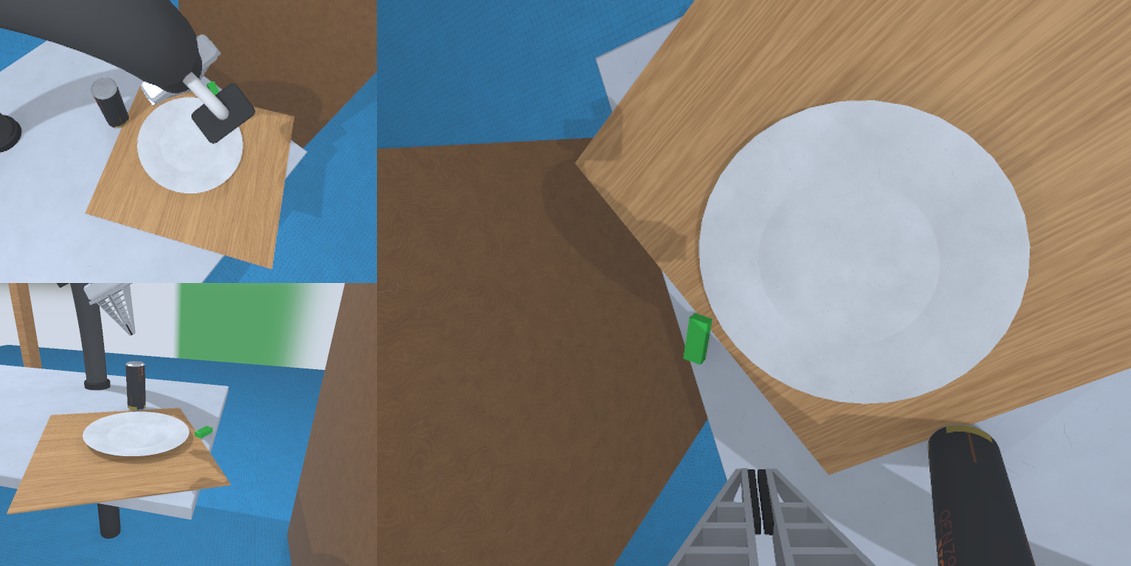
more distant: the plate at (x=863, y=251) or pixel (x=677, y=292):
pixel (x=677, y=292)
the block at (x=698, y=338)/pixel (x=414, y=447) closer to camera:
block at (x=698, y=338)
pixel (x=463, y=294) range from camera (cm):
52.9
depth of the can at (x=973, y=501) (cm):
27.8
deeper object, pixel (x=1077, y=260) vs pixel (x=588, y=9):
pixel (x=588, y=9)
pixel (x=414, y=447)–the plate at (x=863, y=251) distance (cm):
55.5
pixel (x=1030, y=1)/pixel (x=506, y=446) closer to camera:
pixel (x=1030, y=1)
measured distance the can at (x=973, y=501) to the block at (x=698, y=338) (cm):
24.6
